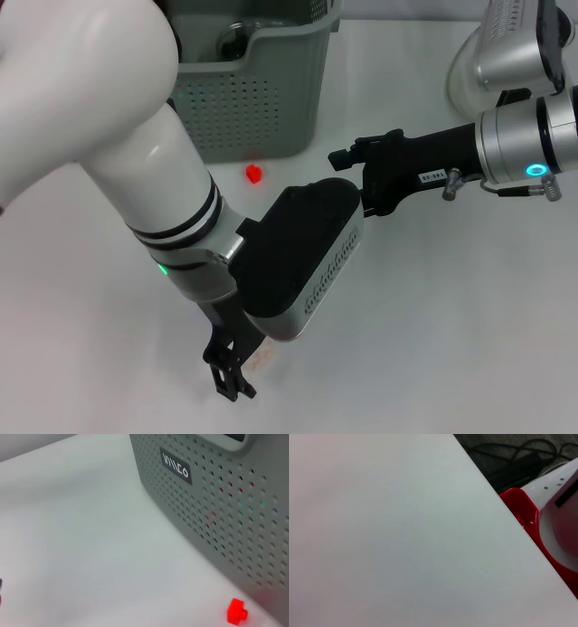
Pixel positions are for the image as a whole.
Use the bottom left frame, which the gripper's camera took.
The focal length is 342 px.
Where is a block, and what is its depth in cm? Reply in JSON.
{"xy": [237, 611], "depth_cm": 28.7}
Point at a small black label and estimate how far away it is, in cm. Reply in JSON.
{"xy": [175, 471], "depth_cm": 32.1}
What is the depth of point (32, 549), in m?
0.432
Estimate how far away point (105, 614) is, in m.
0.330
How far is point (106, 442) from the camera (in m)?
0.618
